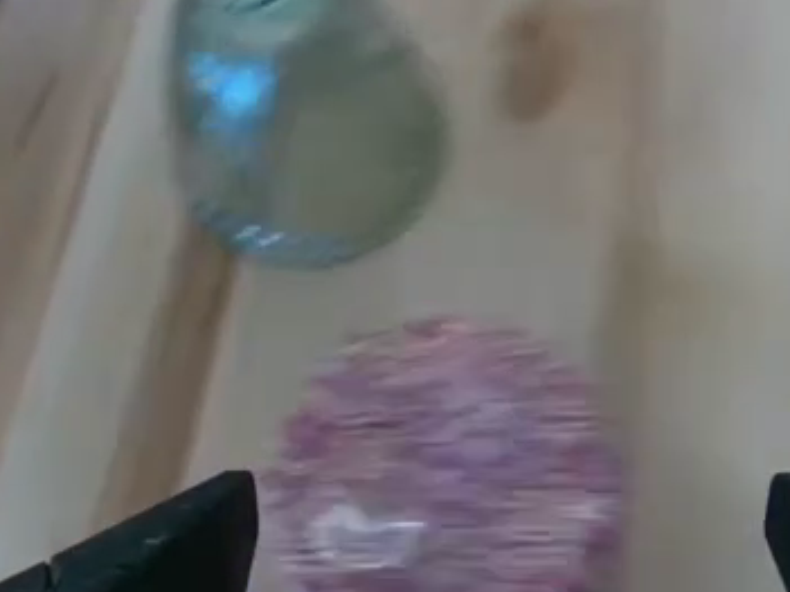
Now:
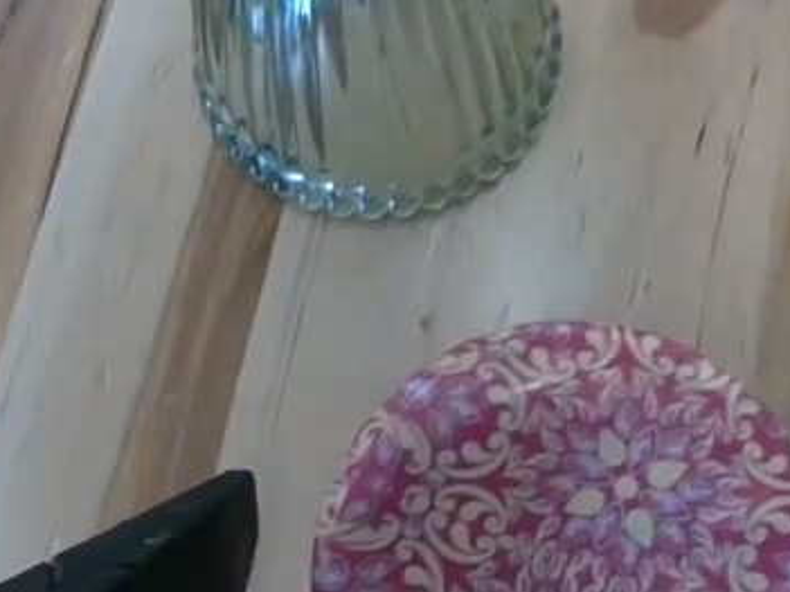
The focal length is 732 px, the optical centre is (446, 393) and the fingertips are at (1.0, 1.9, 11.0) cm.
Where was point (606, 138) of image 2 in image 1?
[483, 197]
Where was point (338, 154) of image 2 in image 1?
[282, 215]
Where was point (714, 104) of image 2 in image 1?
[562, 170]
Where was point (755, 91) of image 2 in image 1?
[593, 159]
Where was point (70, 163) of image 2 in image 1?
[80, 230]
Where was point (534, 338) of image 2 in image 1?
[421, 330]
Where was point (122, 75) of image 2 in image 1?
[117, 164]
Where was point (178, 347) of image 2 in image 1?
[160, 367]
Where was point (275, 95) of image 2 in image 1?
[233, 173]
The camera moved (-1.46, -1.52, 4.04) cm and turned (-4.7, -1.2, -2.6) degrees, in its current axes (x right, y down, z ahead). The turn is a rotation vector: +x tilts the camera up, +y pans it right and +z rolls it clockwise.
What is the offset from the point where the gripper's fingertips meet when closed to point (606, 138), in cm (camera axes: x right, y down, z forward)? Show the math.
Match in image 1: (483, 197)
Lens distortion: small
Corrected for the turn = (483, 197) rotated by (4.7, 1.2, 2.6) degrees = (510, 133)
Parallax in x = 510 - 606 = -96 px
Pixels from centre = 510 - 446 = 64 px
Depth = (focal length * move right - pixels from centre * move ahead) / parallax = (732 * (-1.46) - 64 * 4.04) / (-96) = (-1068.72 - 258.56) / (-96) = -1327.28 / (-96) = 13.8 cm
Right of the camera = (x - centre x) * depth / focal length = (606 - 446) * 13.8 / 732 = 3.0 cm
Down from the camera = (y - centre y) * depth / focal length = (138 - 393) * 13.8 / 732 = -4.8 cm
From the fingertips = (right, down, depth) - fingertips = (3.0, -4.8, 13.8) - (1.0, 1.9, 11.0) = (2.0, -6.7, 2.8) cm
Would closing now pinch that exact spot? no
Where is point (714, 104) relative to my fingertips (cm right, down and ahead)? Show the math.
Match in image 1: (562, 170)
Lens distortion: small
Corrected for the turn = (562, 170) rotated by (4.7, 1.2, 2.6) degrees = (593, 108)
Parallax in x = 593 - 714 = -121 px
Pixels from centre = 593 - 446 = 147 px
Depth = (focal length * move right - pixels from centre * move ahead) / parallax = (732 * (-1.46) - 147 * 4.04) / (-121) = (-1068.72 - 593.88) / (-121) = -1662.6 / (-121) = 13.7 cm
Right of the camera = (x - centre x) * depth / focal length = (714 - 446) * 13.7 / 732 = 5.0 cm
Down from the camera = (y - centre y) * depth / focal length = (104 - 393) * 13.7 / 732 = -5.4 cm
From the fingertips = (right, down, depth) - fingertips = (5.0, -5.4, 13.7) - (1.0, 1.9, 11.0) = (4.0, -7.3, 2.7) cm
Would closing now pinch that exact spot? no
